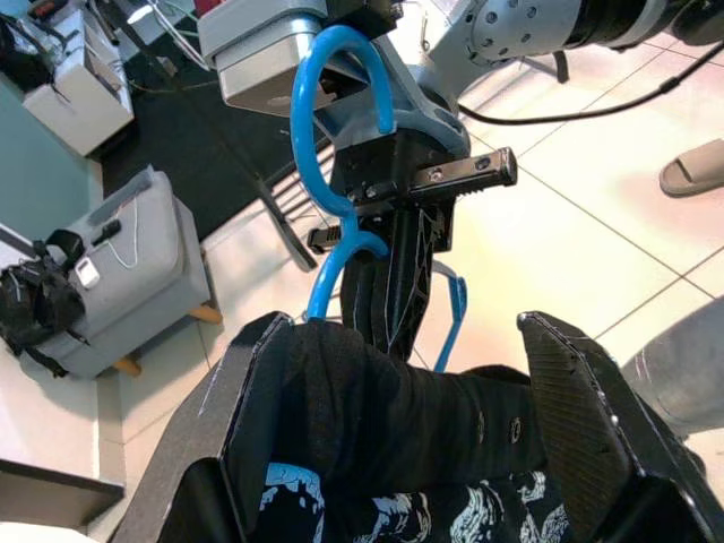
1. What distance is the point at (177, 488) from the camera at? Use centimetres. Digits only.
6.3
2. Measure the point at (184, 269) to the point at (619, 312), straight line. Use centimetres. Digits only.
100.2
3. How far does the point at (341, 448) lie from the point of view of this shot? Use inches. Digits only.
4.5
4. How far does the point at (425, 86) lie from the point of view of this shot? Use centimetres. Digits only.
23.6
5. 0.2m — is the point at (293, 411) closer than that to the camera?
Yes
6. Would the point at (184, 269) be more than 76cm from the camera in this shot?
Yes
